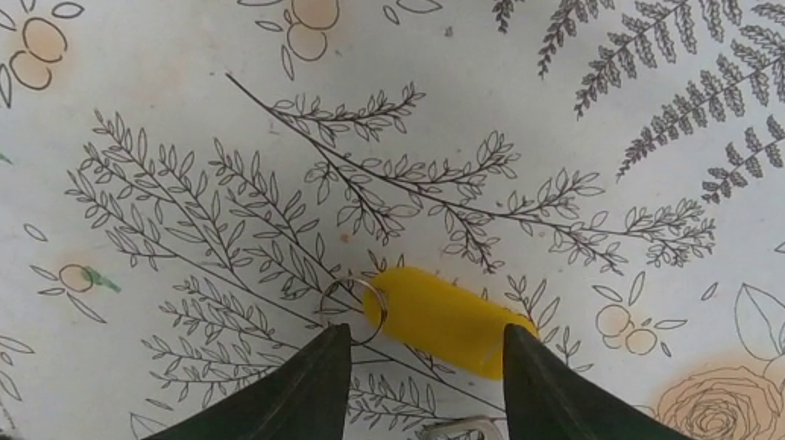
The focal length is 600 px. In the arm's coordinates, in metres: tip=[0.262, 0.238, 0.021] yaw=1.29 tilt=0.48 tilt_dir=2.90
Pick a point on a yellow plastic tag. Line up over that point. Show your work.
Yellow plastic tag: pixel (435, 316)
Spot straight below the gripper: (425, 326)
Error right in the image: about 0.002 m
Error up in the image: about 0.003 m
Image right, in the arm's axes = (cos(yaw), sin(yaw)) = (cos(1.29), sin(1.29)) = (0.277, 0.961)
Image up, in the arm's axes = (-sin(yaw), cos(yaw)) = (-0.961, 0.277)
Move = error right * image right + error up * image up = 0.002 * (0.277, 0.961) + 0.003 * (-0.961, 0.277) = (-0.002, 0.003) m
Target = tip + move = (0.262, 0.238) + (-0.002, 0.003) = (0.260, 0.241) m
Length of the move = sqrt((-0.002)^2 + 0.003^2) = 0.004 m
Lined up already (within 0.02 m)? 0.004 < 0.02, so yes
